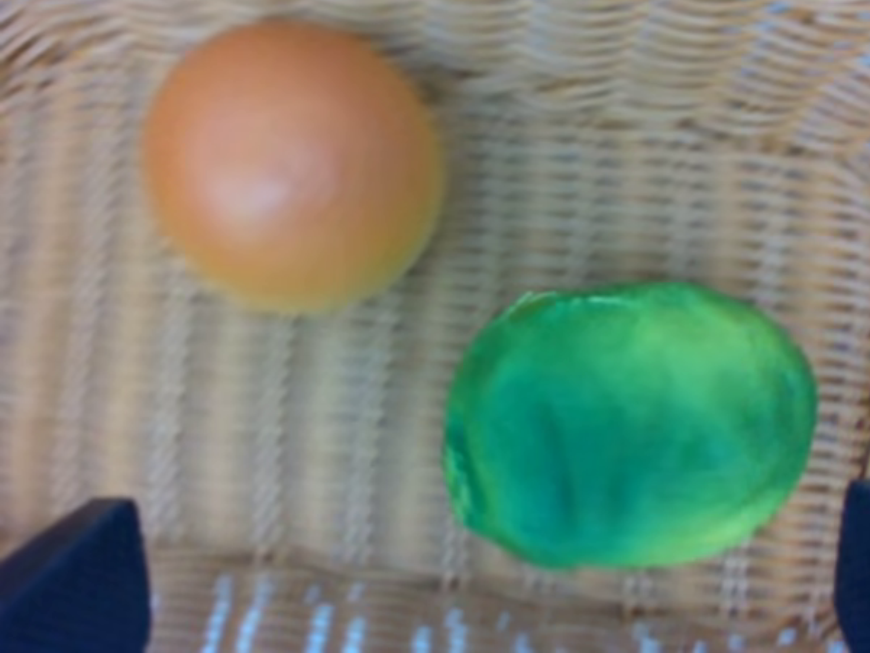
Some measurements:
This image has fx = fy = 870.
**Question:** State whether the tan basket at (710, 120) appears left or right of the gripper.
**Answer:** Right.

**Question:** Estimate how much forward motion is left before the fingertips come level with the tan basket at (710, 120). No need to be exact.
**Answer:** 12 cm.

